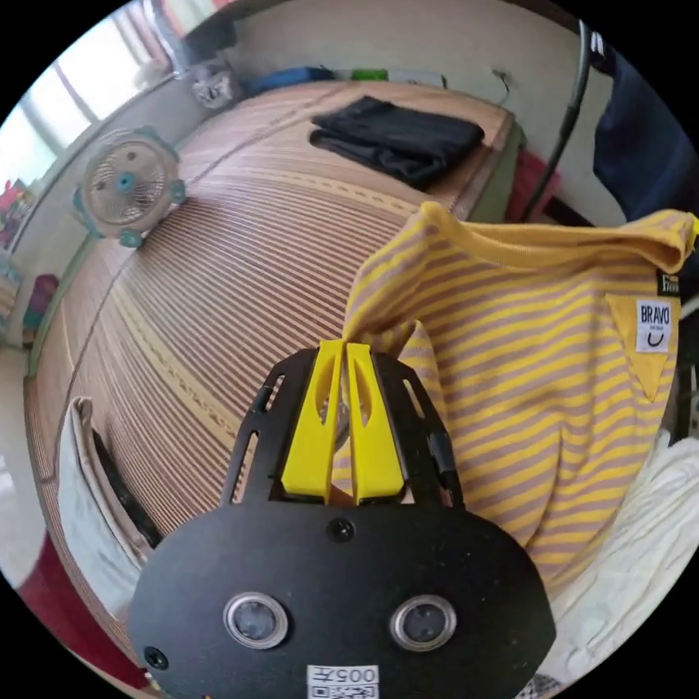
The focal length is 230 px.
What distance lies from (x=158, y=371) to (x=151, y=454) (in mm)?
166

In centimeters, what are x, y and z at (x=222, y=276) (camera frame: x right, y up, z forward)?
(-25.9, 15.0, 41.2)

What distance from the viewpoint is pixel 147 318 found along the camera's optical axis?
0.41 m

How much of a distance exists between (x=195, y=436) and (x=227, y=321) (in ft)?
0.69

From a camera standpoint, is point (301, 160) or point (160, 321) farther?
point (301, 160)

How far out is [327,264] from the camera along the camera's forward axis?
1.275ft

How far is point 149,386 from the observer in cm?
35.7

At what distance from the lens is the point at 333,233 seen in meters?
0.41

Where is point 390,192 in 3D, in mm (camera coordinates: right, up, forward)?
(89, 338, 425)

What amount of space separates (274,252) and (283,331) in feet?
0.57

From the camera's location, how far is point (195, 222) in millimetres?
495

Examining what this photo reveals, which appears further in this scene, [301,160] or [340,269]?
[301,160]

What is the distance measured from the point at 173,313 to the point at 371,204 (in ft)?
1.56

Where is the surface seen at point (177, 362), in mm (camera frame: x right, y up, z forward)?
(-330, -23, 366)

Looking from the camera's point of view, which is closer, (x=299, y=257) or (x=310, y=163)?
(x=299, y=257)

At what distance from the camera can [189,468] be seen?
0.30 m

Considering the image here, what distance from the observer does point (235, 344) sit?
14.42 inches

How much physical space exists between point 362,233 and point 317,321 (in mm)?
191

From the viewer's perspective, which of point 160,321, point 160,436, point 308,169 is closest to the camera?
point 160,436

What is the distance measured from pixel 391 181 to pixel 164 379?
2.084 ft

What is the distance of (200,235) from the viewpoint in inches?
18.51

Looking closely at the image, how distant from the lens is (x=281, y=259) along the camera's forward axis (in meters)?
0.40

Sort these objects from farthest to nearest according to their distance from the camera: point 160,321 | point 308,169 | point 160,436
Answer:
point 308,169 → point 160,321 → point 160,436
